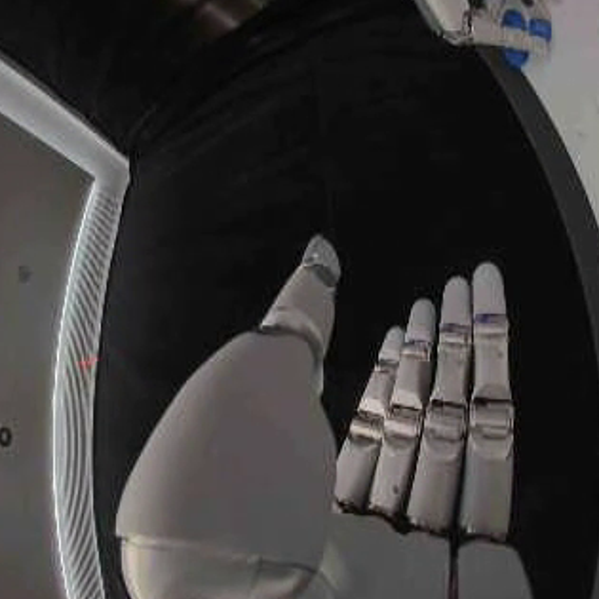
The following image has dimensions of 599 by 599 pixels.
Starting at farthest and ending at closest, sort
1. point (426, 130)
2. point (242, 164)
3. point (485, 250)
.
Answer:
point (242, 164) > point (426, 130) > point (485, 250)

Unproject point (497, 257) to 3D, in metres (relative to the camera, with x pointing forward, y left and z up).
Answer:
(0.445, -0.411, 0.088)

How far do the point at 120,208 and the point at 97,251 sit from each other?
0.24 metres

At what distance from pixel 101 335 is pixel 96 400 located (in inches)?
8.86

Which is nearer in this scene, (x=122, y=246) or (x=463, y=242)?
(x=463, y=242)

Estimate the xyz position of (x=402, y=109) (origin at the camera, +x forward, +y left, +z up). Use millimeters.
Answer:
(676, -296, 470)

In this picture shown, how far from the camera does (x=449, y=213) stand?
51.9 centimetres

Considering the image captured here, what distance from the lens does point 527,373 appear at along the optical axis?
14.03 inches

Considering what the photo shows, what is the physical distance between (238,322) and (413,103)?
724 mm

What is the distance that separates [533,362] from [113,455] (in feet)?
3.99

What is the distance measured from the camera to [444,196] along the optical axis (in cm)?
53.7

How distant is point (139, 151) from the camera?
1224 mm

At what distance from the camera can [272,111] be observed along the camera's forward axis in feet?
3.02

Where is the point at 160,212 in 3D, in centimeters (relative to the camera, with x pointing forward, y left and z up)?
(99.6, 58.3, 31.4)

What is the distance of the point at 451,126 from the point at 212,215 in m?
0.76

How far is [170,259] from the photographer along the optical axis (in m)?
0.86

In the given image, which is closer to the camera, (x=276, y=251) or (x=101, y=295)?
(x=276, y=251)

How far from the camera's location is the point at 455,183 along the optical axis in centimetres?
53.5

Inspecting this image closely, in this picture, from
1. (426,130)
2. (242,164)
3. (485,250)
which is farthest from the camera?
(242,164)

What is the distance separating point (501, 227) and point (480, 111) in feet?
1.10

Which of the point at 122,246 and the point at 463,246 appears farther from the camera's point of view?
the point at 122,246

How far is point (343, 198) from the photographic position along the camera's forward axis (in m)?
0.64

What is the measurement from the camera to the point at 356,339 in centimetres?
51.3
